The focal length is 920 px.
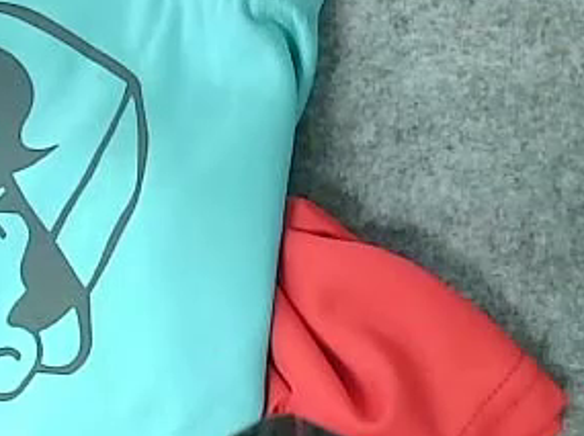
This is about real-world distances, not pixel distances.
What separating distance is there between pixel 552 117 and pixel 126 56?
139 millimetres

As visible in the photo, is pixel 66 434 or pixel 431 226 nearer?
pixel 66 434

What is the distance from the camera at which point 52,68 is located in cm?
31.1

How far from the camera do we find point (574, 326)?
27.8 centimetres

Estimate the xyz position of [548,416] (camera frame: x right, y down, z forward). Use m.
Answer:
(0.074, 0.058, 0.261)

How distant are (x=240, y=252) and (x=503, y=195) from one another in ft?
0.290

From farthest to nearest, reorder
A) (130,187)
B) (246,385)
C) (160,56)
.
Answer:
(160,56), (130,187), (246,385)

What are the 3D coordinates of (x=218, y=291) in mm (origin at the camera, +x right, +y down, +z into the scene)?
(-21, 21, 262)

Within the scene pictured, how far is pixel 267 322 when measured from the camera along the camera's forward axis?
258mm

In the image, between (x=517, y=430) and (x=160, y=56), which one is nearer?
(x=517, y=430)

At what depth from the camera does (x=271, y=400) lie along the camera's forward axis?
260 millimetres

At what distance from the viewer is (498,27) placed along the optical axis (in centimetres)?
30.6

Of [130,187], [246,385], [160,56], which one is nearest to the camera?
[246,385]

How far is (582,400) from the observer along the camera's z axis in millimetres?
273

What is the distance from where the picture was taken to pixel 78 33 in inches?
12.37

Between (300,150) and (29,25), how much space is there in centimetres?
9.7

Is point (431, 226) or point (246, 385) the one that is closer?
point (246, 385)

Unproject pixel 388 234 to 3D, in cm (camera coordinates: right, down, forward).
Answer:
(3.1, 0.5, 29.9)

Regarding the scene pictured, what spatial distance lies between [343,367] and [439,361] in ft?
0.091

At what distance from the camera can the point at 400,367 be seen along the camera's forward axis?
256 mm

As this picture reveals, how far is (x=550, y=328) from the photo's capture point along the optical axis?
0.280m

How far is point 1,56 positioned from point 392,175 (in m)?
0.133

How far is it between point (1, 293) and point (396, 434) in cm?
12.8
